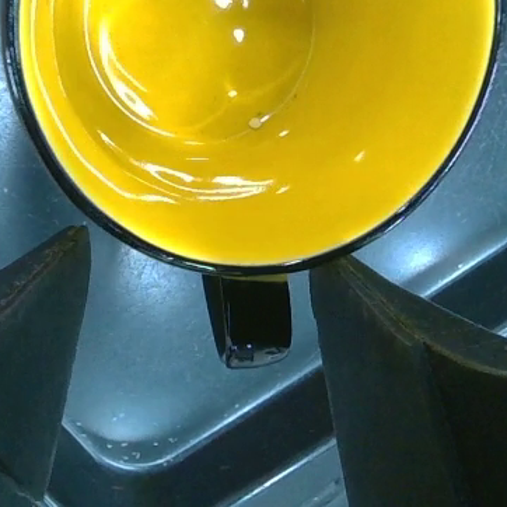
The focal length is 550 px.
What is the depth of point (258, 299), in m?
0.124
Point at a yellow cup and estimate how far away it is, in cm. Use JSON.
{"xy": [252, 24], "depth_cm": 15.4}
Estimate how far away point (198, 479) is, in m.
0.212
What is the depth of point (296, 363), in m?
0.216
